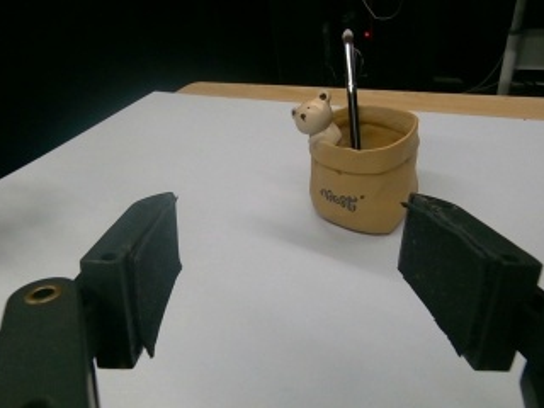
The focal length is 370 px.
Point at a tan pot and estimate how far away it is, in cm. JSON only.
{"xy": [364, 181], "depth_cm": 25.6}
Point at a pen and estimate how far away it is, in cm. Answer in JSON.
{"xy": [352, 90], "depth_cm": 28.7}
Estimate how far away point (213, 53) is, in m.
1.243
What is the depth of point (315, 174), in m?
0.286
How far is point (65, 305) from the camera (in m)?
0.062
